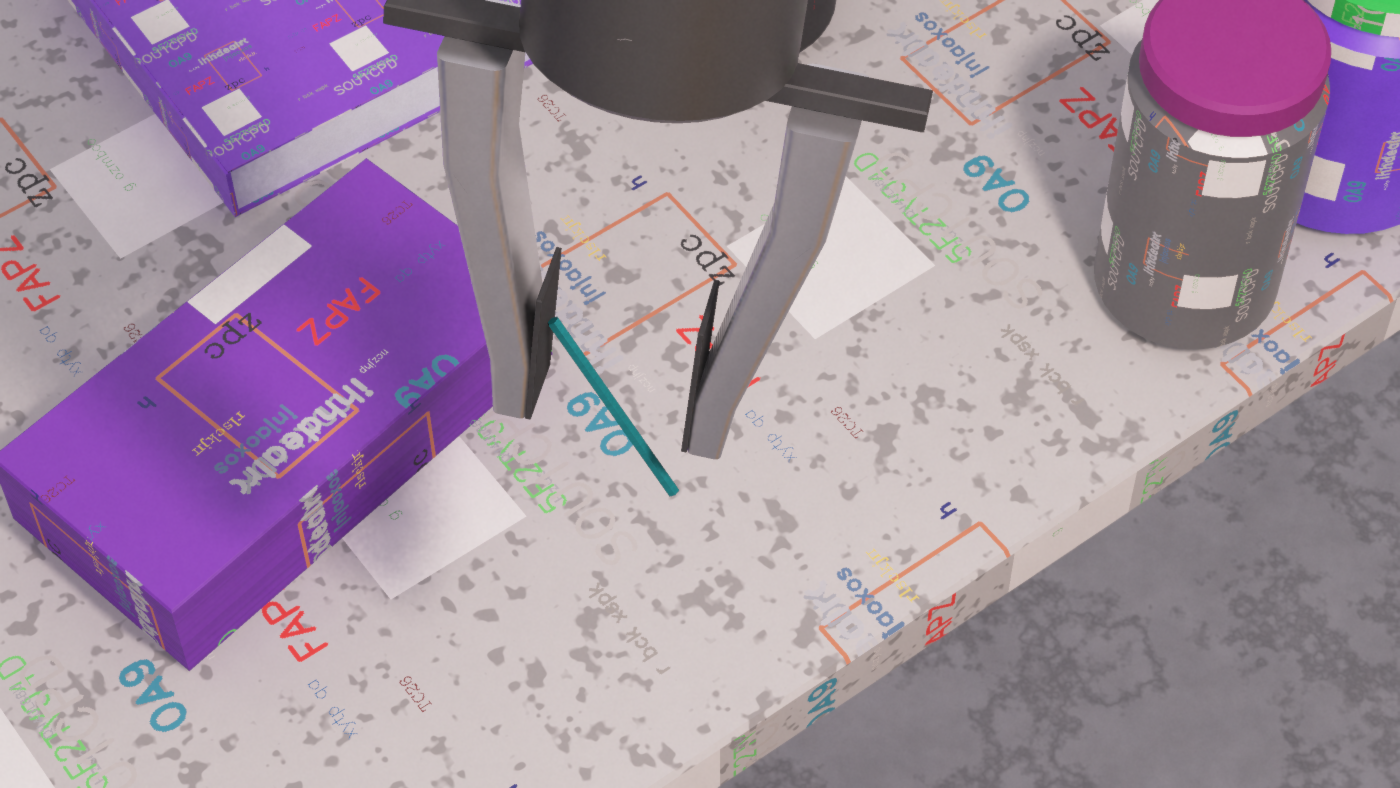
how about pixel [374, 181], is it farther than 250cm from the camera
no
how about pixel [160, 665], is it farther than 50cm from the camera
yes
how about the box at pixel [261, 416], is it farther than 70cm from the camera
yes
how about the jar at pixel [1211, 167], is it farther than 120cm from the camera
no
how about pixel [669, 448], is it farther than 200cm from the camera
no
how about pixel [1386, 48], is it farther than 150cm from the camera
no
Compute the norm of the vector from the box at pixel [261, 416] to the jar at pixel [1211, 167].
around 33cm
